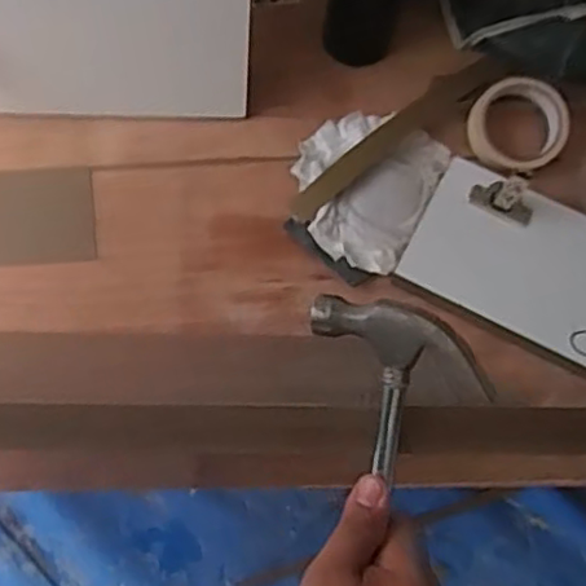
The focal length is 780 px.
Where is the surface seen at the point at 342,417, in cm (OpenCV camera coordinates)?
(2.6, 7.0, 44.5)

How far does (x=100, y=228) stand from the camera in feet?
2.545

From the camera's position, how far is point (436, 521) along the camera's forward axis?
132.4cm

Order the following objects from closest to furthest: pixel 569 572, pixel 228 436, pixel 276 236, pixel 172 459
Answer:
pixel 228 436, pixel 172 459, pixel 276 236, pixel 569 572

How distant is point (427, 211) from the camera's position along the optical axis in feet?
2.636

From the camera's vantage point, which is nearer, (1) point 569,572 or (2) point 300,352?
(2) point 300,352

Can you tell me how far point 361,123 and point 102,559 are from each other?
32.19 inches

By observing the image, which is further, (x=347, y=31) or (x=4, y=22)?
(x=347, y=31)

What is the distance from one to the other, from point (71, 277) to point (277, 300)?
20.5 cm

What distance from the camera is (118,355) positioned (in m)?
0.749

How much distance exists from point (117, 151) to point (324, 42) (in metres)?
0.259

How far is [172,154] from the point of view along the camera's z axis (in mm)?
835

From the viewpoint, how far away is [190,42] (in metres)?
0.790

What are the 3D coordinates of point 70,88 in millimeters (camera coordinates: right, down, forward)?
(-233, -212, 800)

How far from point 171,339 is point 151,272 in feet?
0.228

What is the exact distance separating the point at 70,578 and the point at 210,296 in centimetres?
70.0

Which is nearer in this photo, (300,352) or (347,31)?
(300,352)

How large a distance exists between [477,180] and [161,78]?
1.123 feet

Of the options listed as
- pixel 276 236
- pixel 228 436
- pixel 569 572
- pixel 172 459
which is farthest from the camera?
pixel 569 572

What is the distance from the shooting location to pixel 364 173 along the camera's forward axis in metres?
0.814

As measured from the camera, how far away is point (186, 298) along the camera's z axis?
760 mm

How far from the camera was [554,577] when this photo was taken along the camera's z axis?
4.250 ft

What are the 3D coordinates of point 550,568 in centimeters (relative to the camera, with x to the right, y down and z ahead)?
(40.9, 44.4, 129.8)
